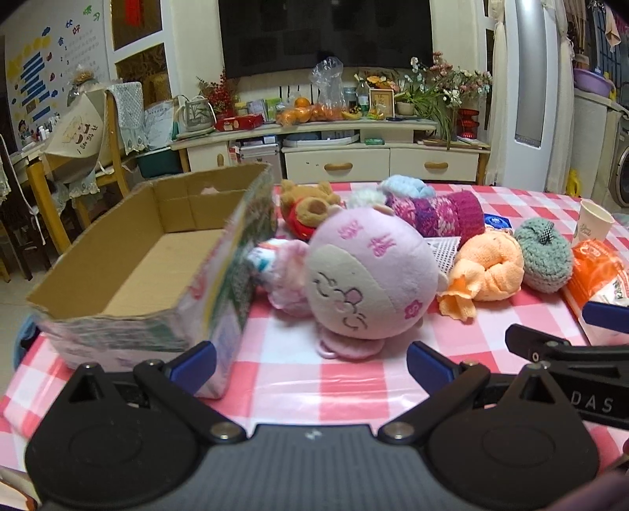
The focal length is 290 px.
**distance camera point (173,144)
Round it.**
Looks like 130 cm.

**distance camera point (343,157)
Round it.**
Looks like 135 cm.

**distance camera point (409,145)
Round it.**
Looks like 132 cm.

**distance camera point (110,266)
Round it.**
Looks like 31 cm.

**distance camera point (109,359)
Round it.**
Looks like 19 cm.

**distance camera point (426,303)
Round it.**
Looks like 21 cm.

